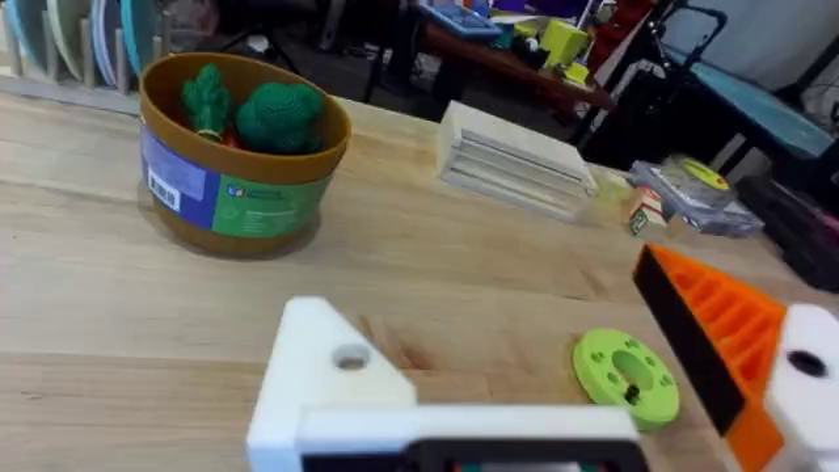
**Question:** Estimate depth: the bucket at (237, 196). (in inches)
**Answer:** Around 12.0 in.

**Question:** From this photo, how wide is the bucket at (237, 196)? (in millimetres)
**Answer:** Around 128 mm.

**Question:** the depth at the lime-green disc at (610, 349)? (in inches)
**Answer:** Around 15.8 in.

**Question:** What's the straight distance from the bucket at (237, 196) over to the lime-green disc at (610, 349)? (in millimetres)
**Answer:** Around 317 mm.

